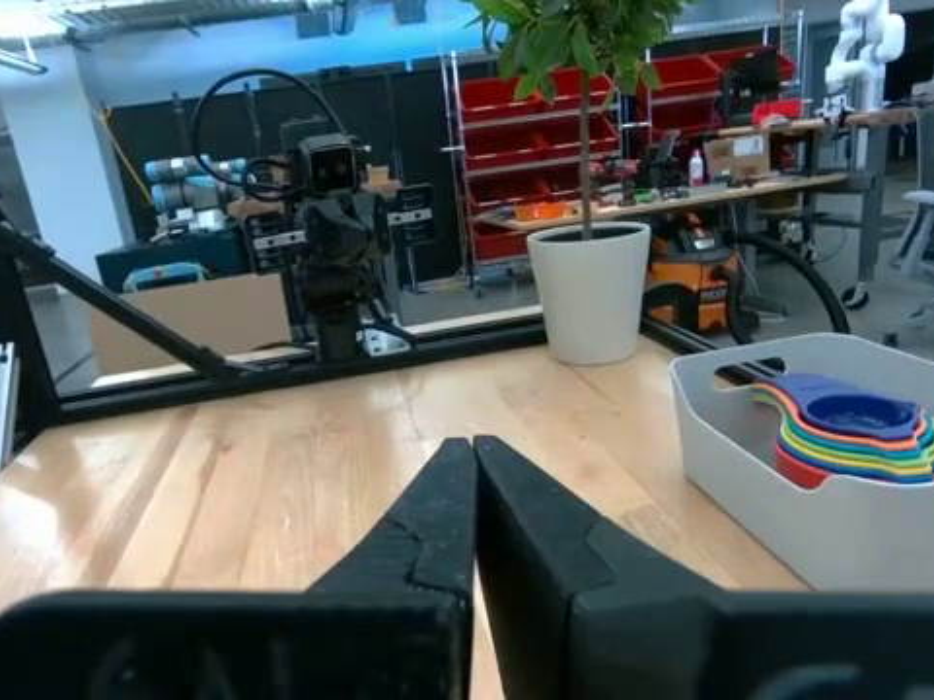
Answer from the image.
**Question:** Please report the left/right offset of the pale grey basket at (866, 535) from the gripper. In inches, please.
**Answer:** right by 8.0in

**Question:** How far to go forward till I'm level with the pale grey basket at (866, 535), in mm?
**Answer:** 148mm

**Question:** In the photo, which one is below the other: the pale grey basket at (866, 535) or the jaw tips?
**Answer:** the pale grey basket at (866, 535)

